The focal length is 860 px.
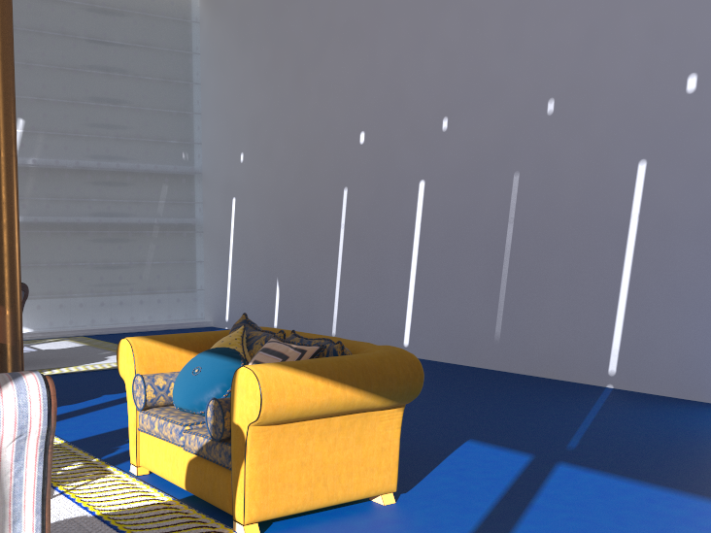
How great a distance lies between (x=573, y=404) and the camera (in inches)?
292

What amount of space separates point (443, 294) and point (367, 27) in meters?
3.63

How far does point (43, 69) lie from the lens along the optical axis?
43.0ft

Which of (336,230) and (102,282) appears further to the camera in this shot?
(102,282)

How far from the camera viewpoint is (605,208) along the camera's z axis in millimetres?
8286

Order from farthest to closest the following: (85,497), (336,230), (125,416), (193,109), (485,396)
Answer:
(193,109)
(336,230)
(485,396)
(125,416)
(85,497)

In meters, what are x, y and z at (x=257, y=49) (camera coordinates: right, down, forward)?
(-1.49, -3.30, 13.23)

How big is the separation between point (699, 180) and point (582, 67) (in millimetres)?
1712

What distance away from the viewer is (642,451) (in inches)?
225

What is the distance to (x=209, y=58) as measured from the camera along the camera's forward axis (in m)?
14.5

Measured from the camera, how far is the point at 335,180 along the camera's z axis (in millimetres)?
11720

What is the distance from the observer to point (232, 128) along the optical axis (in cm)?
1391

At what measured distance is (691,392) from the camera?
7.59m

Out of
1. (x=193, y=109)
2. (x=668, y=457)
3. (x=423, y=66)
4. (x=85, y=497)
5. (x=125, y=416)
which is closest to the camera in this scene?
(x=85, y=497)

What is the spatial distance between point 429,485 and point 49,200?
997cm

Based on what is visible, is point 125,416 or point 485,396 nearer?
point 125,416

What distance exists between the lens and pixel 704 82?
7469mm

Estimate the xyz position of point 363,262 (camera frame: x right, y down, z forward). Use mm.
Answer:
(107, -49, 11272)

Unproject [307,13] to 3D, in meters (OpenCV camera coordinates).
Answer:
(-0.67, -3.53, 12.17)

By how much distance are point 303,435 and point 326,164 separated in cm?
800

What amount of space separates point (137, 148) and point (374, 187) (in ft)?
16.1

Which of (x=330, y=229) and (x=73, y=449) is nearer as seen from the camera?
(x=73, y=449)

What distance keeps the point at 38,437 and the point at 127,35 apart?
40.2 ft
